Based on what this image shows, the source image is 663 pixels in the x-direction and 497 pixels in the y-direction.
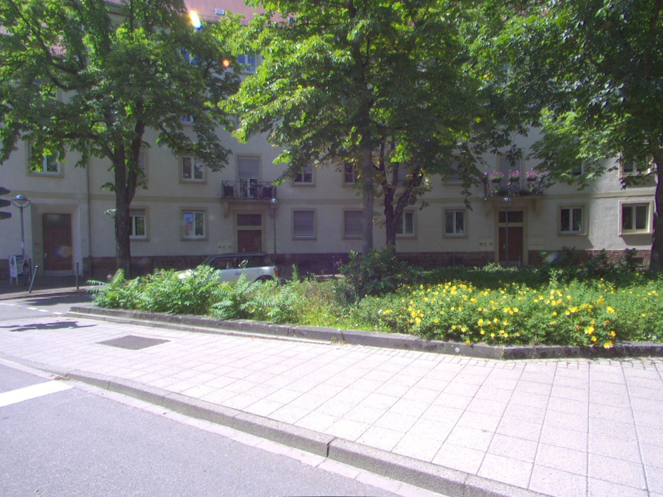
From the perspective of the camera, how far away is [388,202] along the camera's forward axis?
20922mm

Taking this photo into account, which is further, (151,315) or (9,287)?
(9,287)

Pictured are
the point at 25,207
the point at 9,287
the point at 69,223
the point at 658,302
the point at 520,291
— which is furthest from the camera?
the point at 69,223

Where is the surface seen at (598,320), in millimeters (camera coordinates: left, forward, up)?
(-3189, 4854, -831)

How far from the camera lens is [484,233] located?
24.0 m

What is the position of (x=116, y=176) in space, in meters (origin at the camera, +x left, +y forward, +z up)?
(11.12, 21.00, 3.59)

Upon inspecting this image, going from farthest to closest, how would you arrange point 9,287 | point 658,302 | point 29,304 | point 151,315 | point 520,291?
point 9,287 > point 29,304 > point 151,315 > point 520,291 > point 658,302

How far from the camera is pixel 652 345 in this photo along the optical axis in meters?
4.76

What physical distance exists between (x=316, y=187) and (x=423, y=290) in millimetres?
18259

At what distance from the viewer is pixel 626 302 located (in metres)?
5.36

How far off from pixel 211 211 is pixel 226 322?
16621 millimetres

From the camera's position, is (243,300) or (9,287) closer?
(243,300)

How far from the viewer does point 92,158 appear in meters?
17.3

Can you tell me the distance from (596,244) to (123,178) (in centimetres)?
2434

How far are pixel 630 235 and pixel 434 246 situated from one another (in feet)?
33.5

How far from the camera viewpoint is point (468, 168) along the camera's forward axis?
1973 centimetres

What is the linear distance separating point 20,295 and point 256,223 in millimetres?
11780

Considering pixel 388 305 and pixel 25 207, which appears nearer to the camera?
pixel 388 305

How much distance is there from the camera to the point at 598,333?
188 inches

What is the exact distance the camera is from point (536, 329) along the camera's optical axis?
5084 mm

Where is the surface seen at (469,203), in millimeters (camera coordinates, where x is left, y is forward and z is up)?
(-6869, 20396, 2168)

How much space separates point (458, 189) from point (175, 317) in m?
19.9

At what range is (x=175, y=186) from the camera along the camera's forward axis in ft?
72.7
